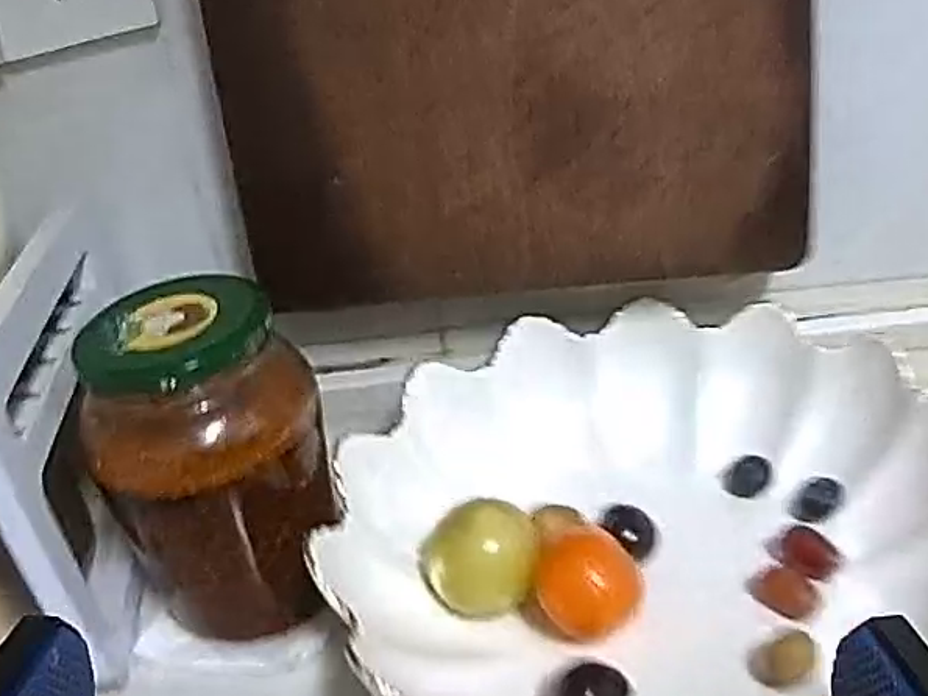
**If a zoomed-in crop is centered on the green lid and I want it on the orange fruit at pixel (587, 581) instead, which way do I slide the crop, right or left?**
right

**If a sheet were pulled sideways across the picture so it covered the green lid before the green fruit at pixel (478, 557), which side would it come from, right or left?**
left

